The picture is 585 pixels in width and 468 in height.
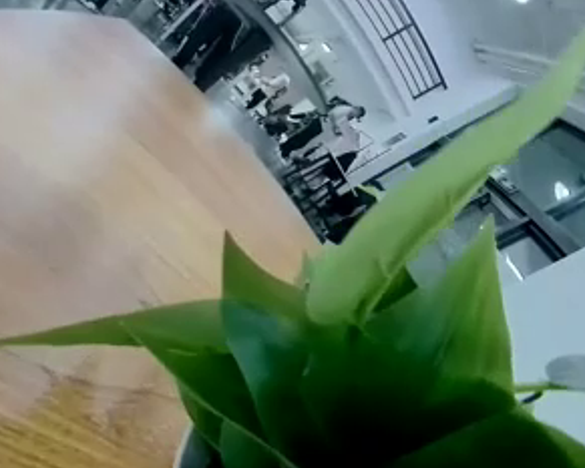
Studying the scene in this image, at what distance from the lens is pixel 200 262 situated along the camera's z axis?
265 millimetres

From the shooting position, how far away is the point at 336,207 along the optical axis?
214.89 inches

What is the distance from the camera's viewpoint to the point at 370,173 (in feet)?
19.811

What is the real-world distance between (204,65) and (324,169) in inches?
115.67

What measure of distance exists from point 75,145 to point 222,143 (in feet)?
1.282

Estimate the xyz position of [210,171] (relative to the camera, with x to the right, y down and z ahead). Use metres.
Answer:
(-0.109, -0.090, 0.427)

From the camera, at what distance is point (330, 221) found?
5.345m

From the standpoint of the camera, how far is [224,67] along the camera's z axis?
2.837m

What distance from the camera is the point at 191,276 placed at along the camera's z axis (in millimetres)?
241

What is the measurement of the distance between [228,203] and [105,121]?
18.8cm

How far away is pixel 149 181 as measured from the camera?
267mm

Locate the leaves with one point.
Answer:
(360, 370)

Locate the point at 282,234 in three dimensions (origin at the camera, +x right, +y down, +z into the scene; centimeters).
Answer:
(-1.8, 0.0, 59.8)

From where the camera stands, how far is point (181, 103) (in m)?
0.520

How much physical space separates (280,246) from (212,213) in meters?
0.209
